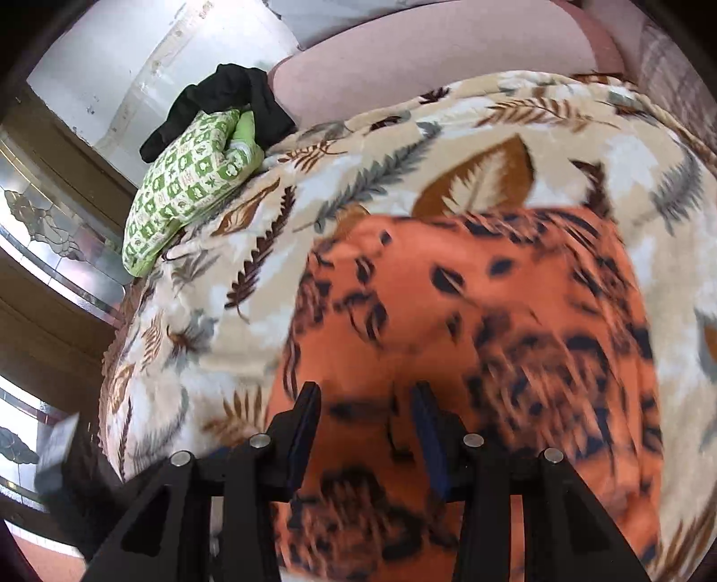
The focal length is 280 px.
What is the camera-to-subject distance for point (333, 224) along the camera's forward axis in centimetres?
31.8

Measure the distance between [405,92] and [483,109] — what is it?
0.157m

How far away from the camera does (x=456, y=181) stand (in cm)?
26.1

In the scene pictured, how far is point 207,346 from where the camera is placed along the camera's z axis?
31.4cm

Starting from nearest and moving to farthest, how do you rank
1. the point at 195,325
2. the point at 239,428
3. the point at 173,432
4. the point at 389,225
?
the point at 389,225
the point at 239,428
the point at 173,432
the point at 195,325

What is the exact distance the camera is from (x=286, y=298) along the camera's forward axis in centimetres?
29.5

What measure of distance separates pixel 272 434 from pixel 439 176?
11.76 inches

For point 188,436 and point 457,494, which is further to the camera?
point 188,436

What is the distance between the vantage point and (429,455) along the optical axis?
0.259 feet

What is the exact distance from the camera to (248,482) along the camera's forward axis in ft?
0.186

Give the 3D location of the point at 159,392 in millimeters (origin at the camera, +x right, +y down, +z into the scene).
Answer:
(-312, 118, 324)

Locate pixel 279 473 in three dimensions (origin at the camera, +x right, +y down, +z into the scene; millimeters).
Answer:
(-23, 44, 65)

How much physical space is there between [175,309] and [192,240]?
0.155 meters

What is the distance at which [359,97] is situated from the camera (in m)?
0.392

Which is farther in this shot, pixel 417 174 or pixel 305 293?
pixel 417 174

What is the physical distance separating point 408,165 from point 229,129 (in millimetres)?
443

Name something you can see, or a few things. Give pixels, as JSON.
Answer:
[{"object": "blurred orange garment", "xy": [471, 313]}, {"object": "glass-panelled door", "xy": [49, 233]}]

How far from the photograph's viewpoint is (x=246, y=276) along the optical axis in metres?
0.350
